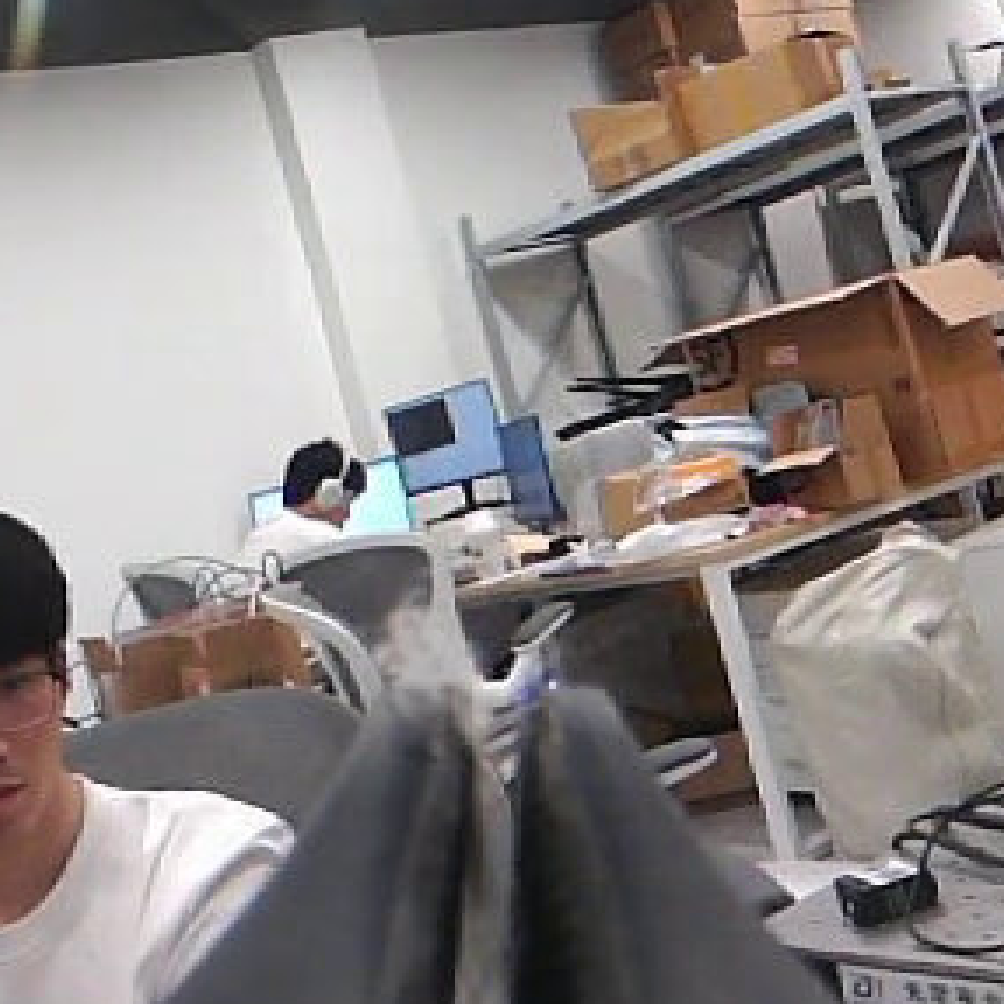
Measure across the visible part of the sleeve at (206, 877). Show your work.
Real size ≈ 12.1 cm
Edge pixels: (144, 958), (257, 812)
Size in the image = sqrt((257 - 144)^2 + (958 - 812)^2) = 185 px
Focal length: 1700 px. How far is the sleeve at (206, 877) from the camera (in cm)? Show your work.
Distance from the camera = focal length * real size / size in the image = 1700 * 12.1 / 185 = 111.2 cm
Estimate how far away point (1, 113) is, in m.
4.878
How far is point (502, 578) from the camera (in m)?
4.180
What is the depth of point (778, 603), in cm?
373.6
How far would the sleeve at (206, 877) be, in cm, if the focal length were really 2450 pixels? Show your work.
Distance from the camera = focal length * real size / size in the image = 2450 * 12.1 / 185 = 160.2 cm
